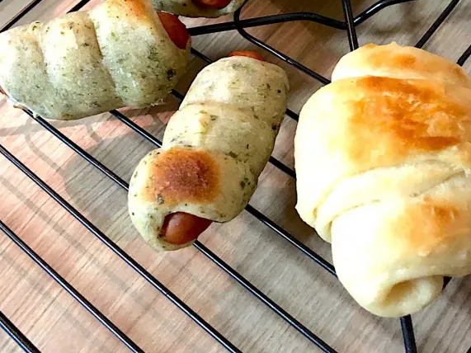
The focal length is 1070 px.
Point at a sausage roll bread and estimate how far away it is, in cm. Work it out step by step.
Pixel: (402, 175)
Edges: (392, 44), (414, 311)
Span in pixels = sqrt((414 - 392)^2 + (311 - 44)^2) = 268 px
Actual span: about 8.8 cm
Distance = focal length * actual span / span in pixels = 1070 * 8.8 / 268 = 35.1 cm
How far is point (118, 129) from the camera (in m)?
0.434
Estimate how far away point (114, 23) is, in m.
0.402
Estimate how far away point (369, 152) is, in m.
0.350
